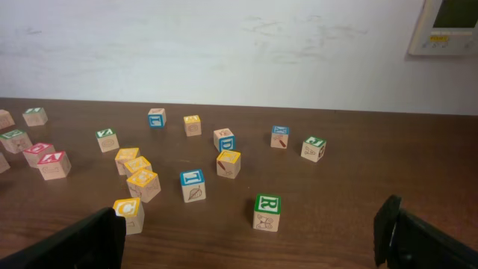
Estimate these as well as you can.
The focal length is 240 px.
<question>sideways move needed to align with the block seen at x=127, y=206? In mm, please. Leave out the unit. Positive means right.</question>
<answer>-131</answer>
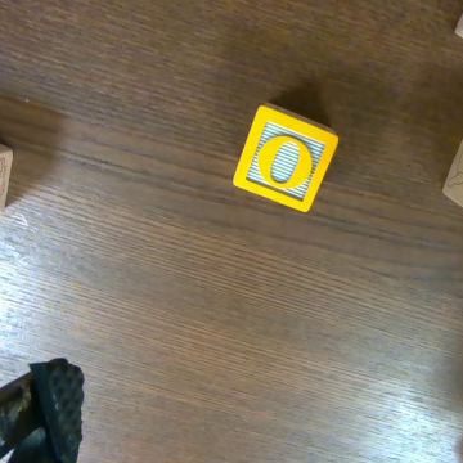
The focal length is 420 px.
<question>sideways move needed to align with the block seen at x=291, y=145? In mm, please. Leave out the unit. Use signs: + is right.</question>
<answer>+2</answer>
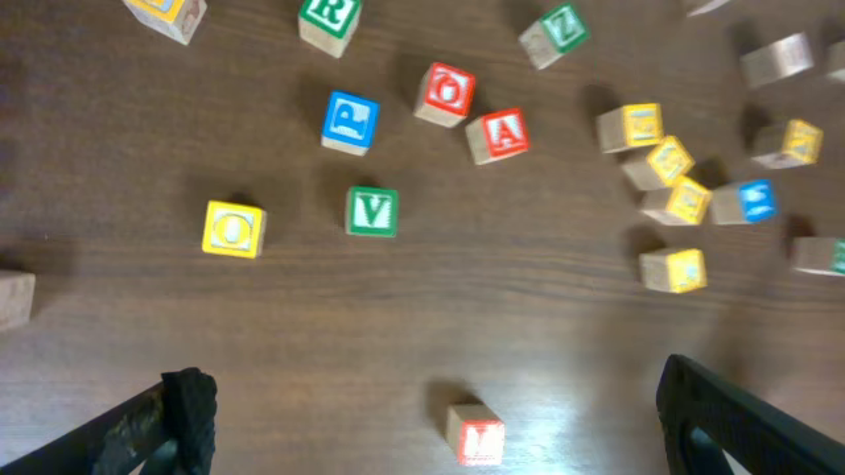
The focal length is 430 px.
<question>sideways move needed to align with the block seen at x=235, y=222? In mm, please. Leave out the unit. Positive means right.</question>
<answer>-112</answer>
